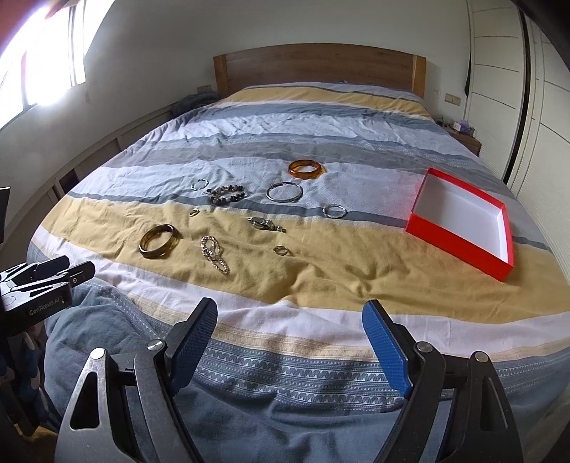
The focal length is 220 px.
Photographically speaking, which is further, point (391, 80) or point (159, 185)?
point (391, 80)

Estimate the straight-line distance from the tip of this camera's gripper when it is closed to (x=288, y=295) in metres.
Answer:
0.137

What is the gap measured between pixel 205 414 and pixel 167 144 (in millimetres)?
958

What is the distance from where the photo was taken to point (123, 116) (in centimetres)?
114.9

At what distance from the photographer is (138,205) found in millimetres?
425

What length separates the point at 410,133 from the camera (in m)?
0.752

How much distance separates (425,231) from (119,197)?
2.321 ft

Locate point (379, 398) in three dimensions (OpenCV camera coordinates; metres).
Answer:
(0.084, 0.146, 0.156)

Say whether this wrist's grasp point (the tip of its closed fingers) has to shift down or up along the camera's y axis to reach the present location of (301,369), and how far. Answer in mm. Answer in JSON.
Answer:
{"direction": "down", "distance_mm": 84}

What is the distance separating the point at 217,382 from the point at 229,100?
1.672m

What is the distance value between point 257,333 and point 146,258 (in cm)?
22.8

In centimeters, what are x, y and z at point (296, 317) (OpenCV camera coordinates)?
(0.7, 8.0, 22.6)

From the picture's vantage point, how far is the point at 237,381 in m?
0.177

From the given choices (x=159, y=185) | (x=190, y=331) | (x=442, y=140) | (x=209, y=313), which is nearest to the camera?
(x=190, y=331)

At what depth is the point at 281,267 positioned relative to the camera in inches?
11.12

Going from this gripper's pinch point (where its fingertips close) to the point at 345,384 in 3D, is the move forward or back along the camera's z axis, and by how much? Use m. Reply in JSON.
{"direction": "forward", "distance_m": 0.044}

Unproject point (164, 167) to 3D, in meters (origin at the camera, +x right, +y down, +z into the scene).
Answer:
(-0.387, -0.234, 0.572)

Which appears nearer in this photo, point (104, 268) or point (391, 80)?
point (104, 268)

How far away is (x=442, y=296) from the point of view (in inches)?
9.04

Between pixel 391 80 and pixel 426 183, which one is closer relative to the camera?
pixel 426 183

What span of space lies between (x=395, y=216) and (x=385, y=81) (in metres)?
1.713

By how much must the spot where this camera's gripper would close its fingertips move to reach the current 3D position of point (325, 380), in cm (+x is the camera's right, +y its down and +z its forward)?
(3.1, 9.1, 4.4)

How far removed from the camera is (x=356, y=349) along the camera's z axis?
0.635 ft

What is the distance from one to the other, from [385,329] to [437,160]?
68.0 centimetres

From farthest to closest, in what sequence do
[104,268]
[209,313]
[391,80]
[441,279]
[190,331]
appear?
[391,80]
[104,268]
[441,279]
[209,313]
[190,331]

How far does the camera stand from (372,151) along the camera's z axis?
1.796ft

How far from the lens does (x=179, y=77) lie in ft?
4.944
